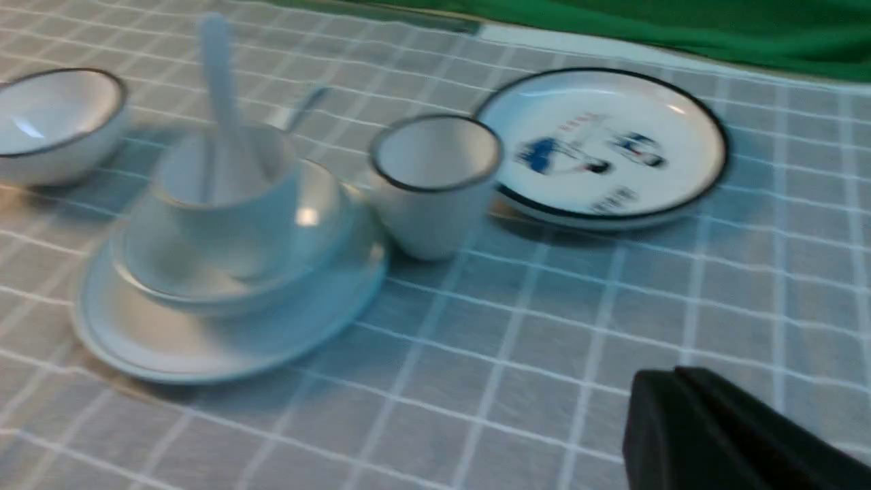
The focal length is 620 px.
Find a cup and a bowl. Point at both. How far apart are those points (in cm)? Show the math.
Cup: pixel (437, 154), depth ≈ 38.0 cm
Bowl: pixel (64, 120), depth ≈ 47.0 cm
Gap across the image ≈ 28.7 cm
Depth gap = 47.0 − 38.0 = 9.0 cm
Total distance = √(gap across the image² + depth gap²) = √(28.7² + 9.0²) = 30.1 cm
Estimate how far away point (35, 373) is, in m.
0.340
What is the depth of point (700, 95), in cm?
52.6
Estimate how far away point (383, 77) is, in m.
0.550
